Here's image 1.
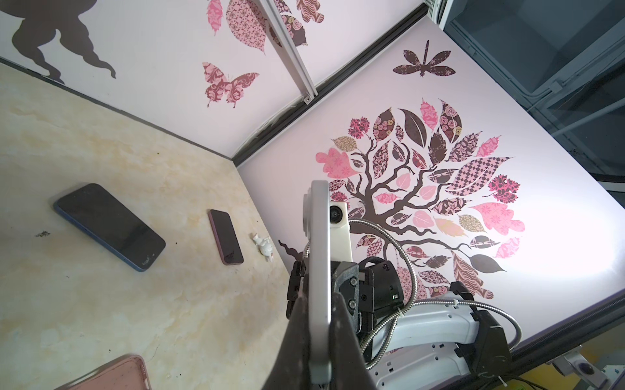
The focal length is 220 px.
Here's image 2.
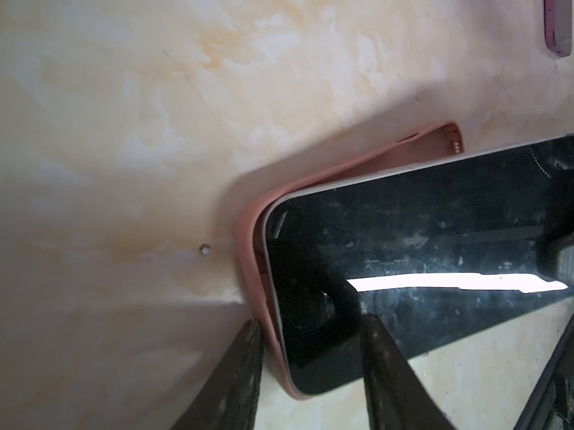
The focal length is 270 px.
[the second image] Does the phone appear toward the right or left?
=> right
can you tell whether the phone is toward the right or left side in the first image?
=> left
